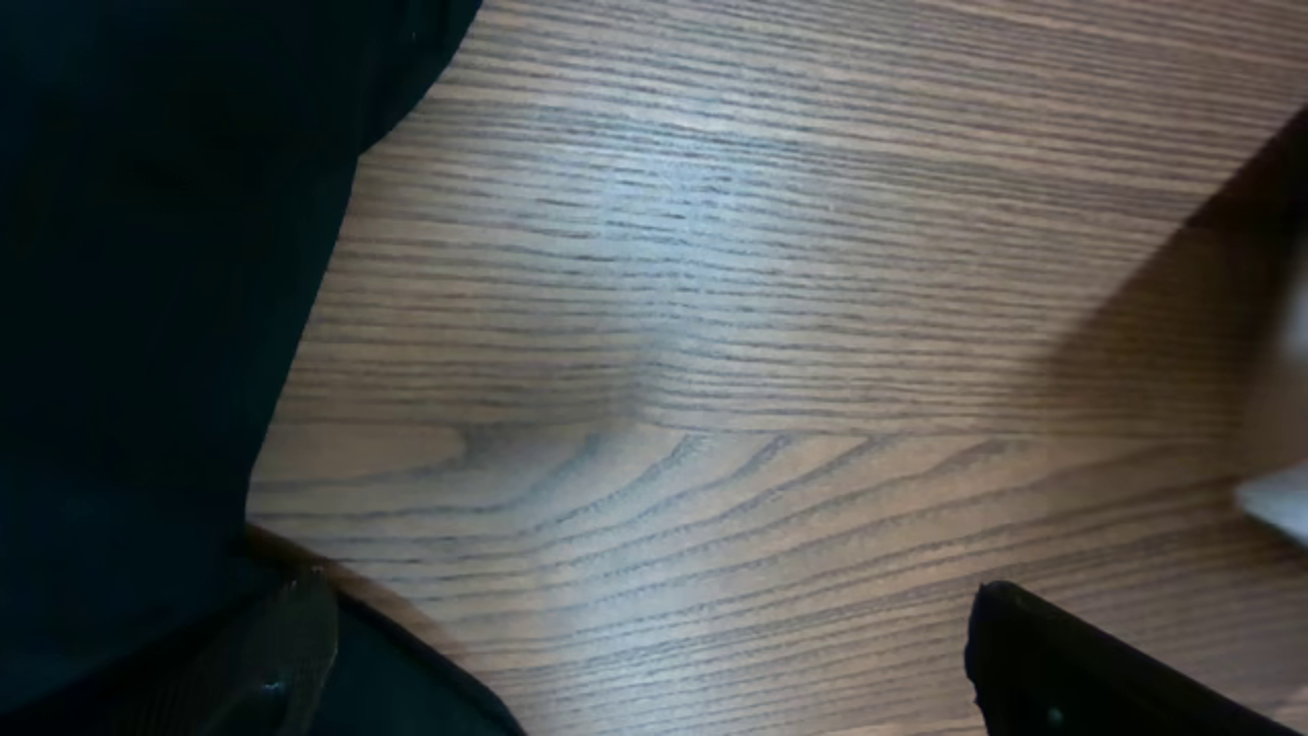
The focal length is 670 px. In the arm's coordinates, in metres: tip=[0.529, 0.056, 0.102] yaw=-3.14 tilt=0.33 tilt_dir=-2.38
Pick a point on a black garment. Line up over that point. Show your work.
Black garment: at (193, 111)
Going straight down, the gripper lands at: (566, 401)
Offset right in the picture ≈ -0.084 m
Offset up in the picture ≈ 0.076 m
Picture right, in the arm's axes = (cos(yaw), sin(yaw)) = (cos(-3.14), sin(-3.14)) = (-1.000, -0.002)
Picture up, in the arm's axes = (-sin(yaw), cos(yaw)) = (0.002, -1.000)
Move = offset right × picture right + offset up × picture up = -0.084 × (-1.000, -0.002) + 0.076 × (0.002, -1.000) = (0.084, -0.076) m
New position = tip + move = (0.529, 0.056) + (0.084, -0.076) = (0.613, -0.020) m
Distance to move = √(0.084² + (-0.076)²) = 0.113 m
Lined up already (within 0.02 m)? 0.113 ≥ 0.02, so no
